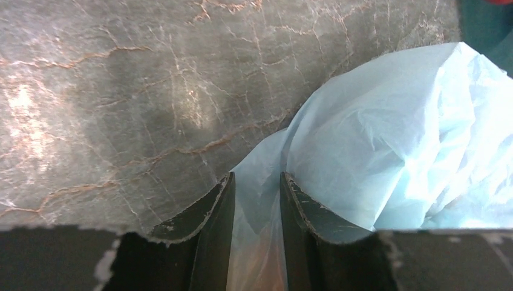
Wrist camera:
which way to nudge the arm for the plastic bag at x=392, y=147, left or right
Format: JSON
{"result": "right"}
